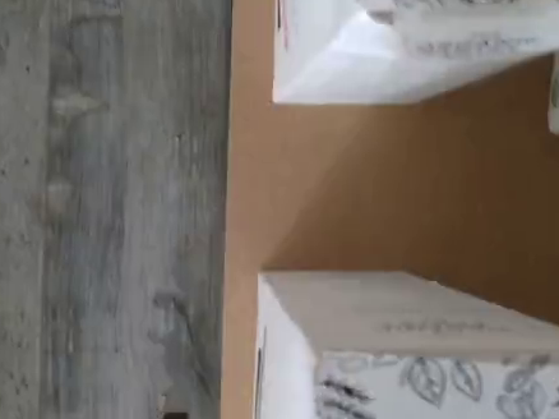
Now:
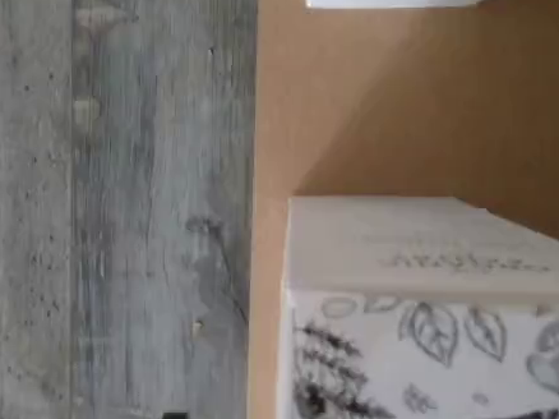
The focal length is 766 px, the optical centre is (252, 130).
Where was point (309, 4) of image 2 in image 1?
[276, 100]
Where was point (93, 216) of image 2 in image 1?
[64, 294]
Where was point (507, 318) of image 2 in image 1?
[482, 368]
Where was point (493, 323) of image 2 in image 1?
[472, 372]
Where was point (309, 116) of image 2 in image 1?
[275, 200]
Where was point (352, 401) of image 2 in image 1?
out of view
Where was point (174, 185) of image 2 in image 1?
[142, 263]
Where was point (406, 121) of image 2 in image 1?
[360, 204]
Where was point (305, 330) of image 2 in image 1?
[325, 383]
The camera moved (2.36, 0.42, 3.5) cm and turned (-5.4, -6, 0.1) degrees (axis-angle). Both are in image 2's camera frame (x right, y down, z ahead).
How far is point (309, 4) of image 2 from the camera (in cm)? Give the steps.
Same point in image 1: (276, 100)
Lens distortion: small
Without the rotation = (276, 100) rotated by (5.4, 6, -0.1) degrees = (357, 26)
Shift in x = 357 - 309 = 48 px
Pixels from centre = 357 - 252 = 105 px
Depth = (focal length * move right - pixels from centre * move ahead) / shift = (766 * 2.36 - 105 * 3.5) / 48 = (1807.76 - 367.5) / 48 = 1440.26 / 48 = 30.0 cm
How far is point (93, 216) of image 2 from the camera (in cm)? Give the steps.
Same point in image 1: (64, 294)
Lens distortion: small
Without the rotation = (64, 294) rotated by (5.4, 6, -0.1) degrees = (150, 218)
Shift in x = 150 - 93 = 57 px
Pixels from centre = 150 - 252 = -102 px
Depth = (focal length * move right - pixels from centre * move ahead) / shift = (766 * 2.36 - (-102) * 3.5) / 57 = (1807.76 - (-357)) / 57 = 2164.76 / 57 = 38.0 cm
